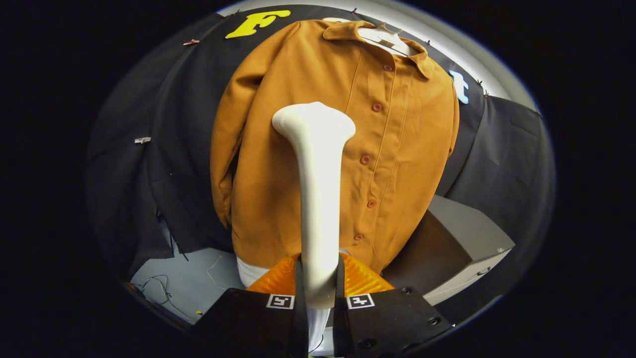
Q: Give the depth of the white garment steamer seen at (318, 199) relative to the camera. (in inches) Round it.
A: Roughly 5 in from the viewpoint.
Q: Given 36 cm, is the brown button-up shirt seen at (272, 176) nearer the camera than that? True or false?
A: true
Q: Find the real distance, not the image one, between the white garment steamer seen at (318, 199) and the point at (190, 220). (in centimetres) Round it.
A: I get 104 cm.
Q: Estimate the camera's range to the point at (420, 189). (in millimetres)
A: Around 261 mm.
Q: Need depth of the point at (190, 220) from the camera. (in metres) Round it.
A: About 0.73 m from the camera.
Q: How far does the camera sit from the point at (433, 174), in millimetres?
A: Approximately 254 mm.
